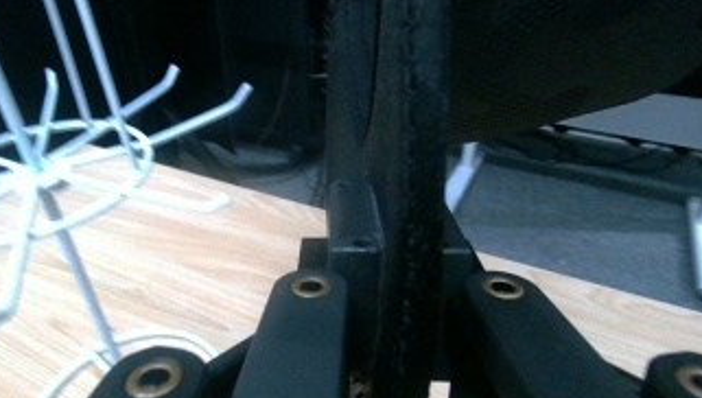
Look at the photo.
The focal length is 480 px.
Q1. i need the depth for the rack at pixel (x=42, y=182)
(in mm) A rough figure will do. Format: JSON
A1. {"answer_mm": 206}

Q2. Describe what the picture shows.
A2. A black gripper is seen close up over a light wood-grain tabletop, with a white wire rack with prongs on the left and a dark rounded object at the upper right.

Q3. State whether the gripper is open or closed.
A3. Closed

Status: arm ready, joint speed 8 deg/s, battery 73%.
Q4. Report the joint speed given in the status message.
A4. 8 deg/s

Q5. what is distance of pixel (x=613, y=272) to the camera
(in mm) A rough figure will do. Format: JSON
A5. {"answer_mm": 1325}

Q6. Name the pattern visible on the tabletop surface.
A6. Wood grain

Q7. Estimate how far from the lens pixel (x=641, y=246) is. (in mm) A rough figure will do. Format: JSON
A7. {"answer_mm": 1419}

